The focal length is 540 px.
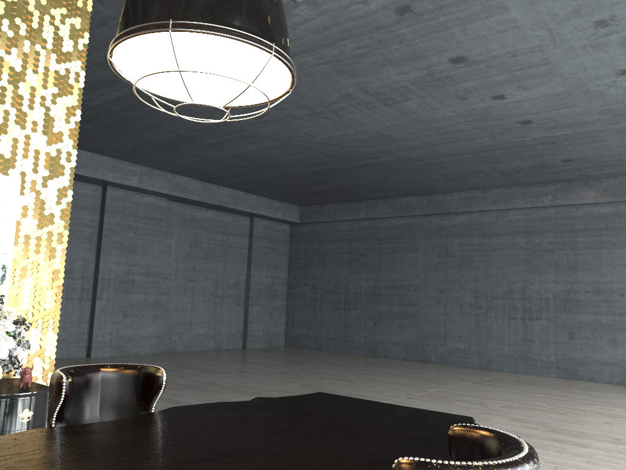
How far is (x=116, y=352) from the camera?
12.3 meters

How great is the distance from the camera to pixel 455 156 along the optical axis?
10557mm

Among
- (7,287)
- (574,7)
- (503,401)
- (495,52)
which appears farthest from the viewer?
(503,401)

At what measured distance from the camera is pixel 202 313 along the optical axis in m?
14.5

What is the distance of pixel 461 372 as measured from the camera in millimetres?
12172

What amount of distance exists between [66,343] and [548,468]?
32.5ft

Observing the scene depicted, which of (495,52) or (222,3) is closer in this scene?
(222,3)

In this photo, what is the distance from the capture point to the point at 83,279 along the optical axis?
11913mm

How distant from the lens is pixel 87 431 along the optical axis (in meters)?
1.98

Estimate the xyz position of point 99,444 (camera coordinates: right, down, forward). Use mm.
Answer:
(-717, 721, 1819)

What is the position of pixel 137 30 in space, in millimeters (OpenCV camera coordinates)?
(-508, -576, 1573)

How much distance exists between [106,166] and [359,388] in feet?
23.3

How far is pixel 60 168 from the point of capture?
4669 millimetres

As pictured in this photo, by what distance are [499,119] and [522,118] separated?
34 cm

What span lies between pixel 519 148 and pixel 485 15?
4876mm

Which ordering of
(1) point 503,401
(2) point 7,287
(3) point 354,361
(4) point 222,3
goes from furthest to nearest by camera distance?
1. (3) point 354,361
2. (1) point 503,401
3. (2) point 7,287
4. (4) point 222,3

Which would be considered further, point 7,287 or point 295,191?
point 295,191

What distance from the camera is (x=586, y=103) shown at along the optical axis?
759 centimetres

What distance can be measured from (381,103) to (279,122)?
1.87 metres

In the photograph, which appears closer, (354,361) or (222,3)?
(222,3)

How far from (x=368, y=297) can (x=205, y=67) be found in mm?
13419

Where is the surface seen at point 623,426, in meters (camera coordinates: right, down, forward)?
(4.02, 2.55, 7.02)

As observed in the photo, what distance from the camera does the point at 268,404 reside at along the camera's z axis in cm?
265
